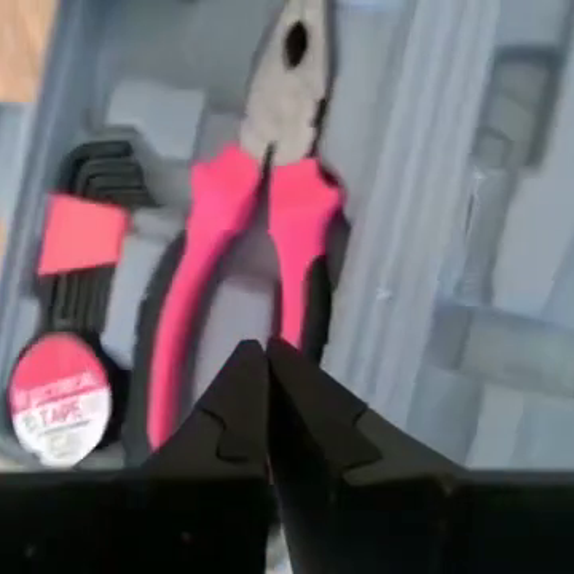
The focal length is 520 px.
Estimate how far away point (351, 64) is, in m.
0.14
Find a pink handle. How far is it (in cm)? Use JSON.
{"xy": [303, 193], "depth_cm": 14.3}
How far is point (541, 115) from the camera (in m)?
0.13
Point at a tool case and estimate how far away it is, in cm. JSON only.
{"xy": [526, 372], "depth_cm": 12.8}
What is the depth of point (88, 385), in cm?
16.4
